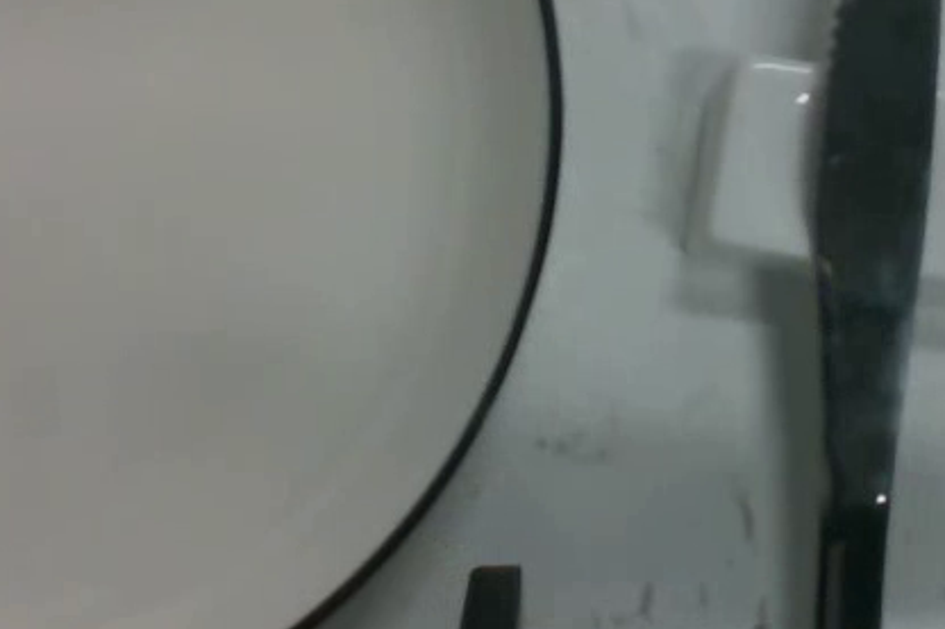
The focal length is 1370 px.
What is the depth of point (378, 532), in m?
0.193
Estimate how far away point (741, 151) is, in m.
0.206
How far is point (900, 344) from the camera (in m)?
0.208
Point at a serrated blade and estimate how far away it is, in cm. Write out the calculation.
Location: (871, 198)
Edges: (821, 312), (911, 320)
Size in pixels = sqrt((911 - 821)^2 + (320 - 312)^2) = 90 px
Real size: about 1.3 cm
Depth = focal length * real size / size in pixels = 1370 * 1.3 / 90 = 19.8 cm
